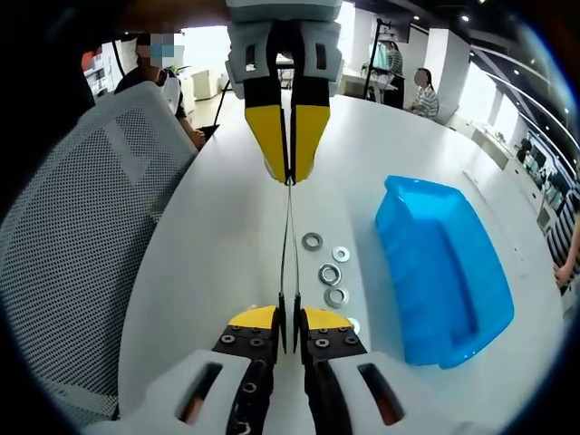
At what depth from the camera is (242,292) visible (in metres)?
0.137

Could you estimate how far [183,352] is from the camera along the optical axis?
99 mm

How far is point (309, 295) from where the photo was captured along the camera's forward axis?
139mm

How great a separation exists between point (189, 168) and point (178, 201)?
6.9 cm

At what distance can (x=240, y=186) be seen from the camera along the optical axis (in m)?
0.216

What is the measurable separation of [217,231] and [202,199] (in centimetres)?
5.3

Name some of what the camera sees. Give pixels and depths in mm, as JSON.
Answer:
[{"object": "tweezers", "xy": [295, 256], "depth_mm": 161}]

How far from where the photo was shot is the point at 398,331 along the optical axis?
0.386 ft

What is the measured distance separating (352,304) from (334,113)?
1.459 feet

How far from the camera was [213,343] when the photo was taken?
10.8 cm

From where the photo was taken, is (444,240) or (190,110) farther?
(190,110)

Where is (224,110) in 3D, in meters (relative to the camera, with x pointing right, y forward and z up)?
(-1.045, 2.488, 1.744)

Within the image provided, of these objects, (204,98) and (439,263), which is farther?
(204,98)

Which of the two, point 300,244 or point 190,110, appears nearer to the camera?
point 300,244

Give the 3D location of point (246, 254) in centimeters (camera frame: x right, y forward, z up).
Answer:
(-3.8, 16.0, -2.8)

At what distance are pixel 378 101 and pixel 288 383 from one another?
8.169ft

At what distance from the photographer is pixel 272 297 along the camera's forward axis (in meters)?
0.136

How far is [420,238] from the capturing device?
114 millimetres
